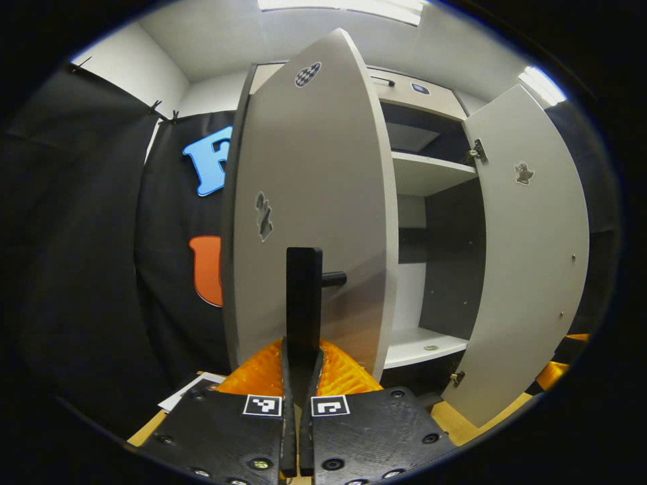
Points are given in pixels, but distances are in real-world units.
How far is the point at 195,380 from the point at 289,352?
0.533 m

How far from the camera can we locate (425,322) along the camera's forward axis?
0.514 meters

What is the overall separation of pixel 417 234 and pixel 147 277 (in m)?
0.950

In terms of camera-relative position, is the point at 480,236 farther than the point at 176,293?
No

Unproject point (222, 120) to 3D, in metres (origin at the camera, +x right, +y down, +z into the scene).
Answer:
(-0.403, -0.579, 0.689)

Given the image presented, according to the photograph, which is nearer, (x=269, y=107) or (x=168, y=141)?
(x=269, y=107)

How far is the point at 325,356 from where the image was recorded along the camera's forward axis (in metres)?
0.111

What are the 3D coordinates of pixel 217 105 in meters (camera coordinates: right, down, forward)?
(-0.492, -0.763, 0.748)

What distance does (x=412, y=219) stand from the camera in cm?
56.8

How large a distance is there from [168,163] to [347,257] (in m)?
0.894

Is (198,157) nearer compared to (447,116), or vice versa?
(447,116)

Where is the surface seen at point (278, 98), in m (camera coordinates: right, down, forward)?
(-0.052, -0.209, 0.213)

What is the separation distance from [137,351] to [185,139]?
1.007 meters

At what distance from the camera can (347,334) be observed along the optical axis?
0.454 feet

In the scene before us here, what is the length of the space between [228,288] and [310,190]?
0.188 metres

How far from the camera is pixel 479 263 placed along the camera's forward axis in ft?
1.164

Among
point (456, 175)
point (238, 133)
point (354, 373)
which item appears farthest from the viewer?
point (456, 175)

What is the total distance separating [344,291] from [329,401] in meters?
0.087

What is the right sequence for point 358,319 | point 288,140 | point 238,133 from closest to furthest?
point 358,319, point 288,140, point 238,133

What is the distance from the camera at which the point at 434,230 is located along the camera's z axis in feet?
1.746

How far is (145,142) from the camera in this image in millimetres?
577

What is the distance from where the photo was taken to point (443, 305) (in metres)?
0.461

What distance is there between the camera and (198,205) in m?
0.659
